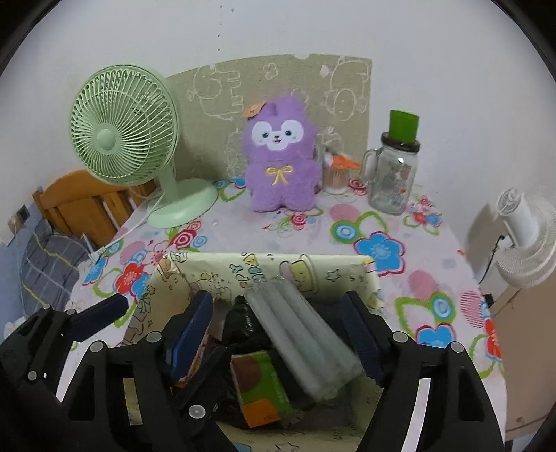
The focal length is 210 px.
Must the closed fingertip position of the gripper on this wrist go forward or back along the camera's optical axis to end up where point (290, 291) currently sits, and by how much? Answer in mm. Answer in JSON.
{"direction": "forward", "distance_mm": 33}

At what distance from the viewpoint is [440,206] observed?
47.3cm

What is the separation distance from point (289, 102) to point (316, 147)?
114 mm

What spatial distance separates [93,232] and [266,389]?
3.188 ft

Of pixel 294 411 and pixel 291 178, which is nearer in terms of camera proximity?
pixel 294 411

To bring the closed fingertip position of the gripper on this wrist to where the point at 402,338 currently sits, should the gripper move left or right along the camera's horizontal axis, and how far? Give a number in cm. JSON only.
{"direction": "right", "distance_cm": 5.0}

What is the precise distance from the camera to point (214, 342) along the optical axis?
169 millimetres

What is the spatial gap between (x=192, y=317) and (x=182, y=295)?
0.429 ft

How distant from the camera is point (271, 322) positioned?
143 millimetres

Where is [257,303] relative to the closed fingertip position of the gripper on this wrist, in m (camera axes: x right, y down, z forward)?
(-0.016, 0.013, 0.029)

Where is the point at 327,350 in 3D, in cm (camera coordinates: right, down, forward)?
(3.3, 7.2, 12.2)

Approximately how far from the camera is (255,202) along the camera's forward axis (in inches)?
15.11

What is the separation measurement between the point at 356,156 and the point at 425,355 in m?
0.453

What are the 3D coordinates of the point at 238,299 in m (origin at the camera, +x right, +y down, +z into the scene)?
(-0.033, 0.053, 0.180)

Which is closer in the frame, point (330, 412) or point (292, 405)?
point (292, 405)

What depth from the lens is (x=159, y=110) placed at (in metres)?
0.223

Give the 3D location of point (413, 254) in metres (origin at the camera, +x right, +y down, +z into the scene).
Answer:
(0.215, 0.025, 0.286)

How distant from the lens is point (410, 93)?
1.006 ft

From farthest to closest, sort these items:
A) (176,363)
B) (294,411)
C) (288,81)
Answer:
(288,81) → (294,411) → (176,363)

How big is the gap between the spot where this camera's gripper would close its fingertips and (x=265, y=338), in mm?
47

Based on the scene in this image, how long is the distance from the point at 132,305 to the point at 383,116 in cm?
57.7

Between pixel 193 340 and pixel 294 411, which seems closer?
pixel 193 340

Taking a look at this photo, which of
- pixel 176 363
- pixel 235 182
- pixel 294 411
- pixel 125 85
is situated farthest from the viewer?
pixel 235 182

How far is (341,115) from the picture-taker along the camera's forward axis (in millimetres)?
377

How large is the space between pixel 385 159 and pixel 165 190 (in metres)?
0.424

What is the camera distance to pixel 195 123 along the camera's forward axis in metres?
0.416

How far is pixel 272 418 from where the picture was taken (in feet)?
0.333
